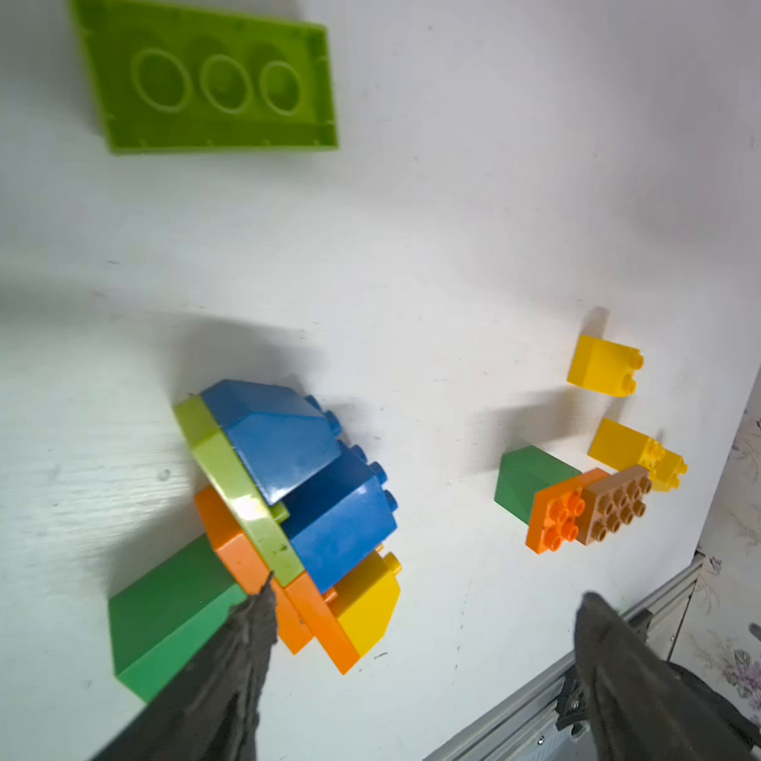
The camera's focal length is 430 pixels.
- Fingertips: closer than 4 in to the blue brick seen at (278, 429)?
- Yes
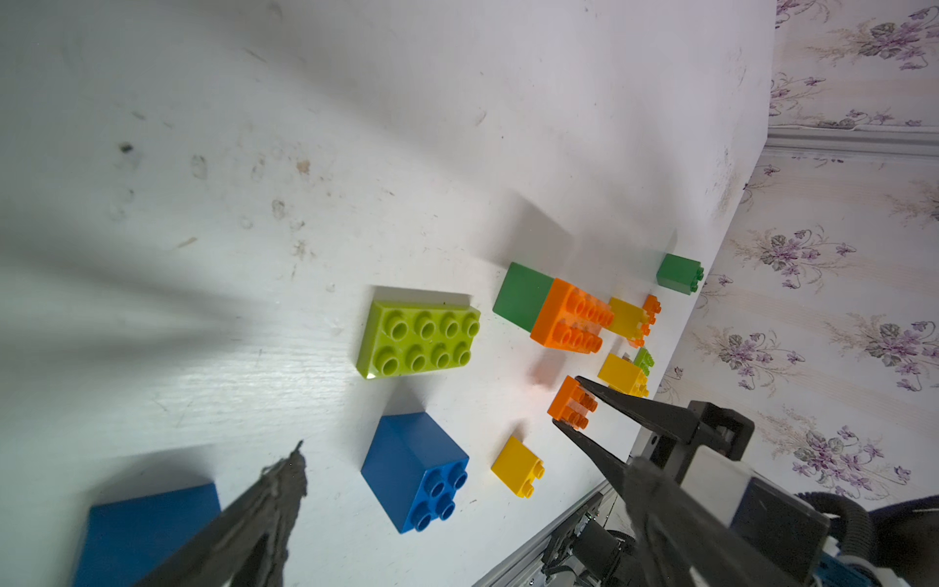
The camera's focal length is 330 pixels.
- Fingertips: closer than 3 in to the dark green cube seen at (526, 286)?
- No
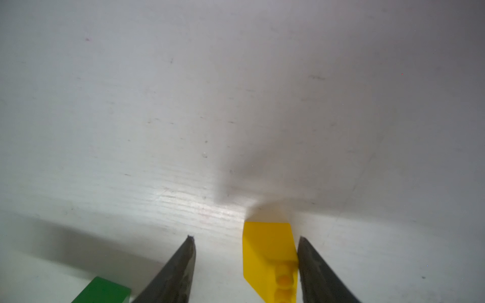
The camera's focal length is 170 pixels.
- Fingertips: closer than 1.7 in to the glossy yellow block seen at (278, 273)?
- Yes
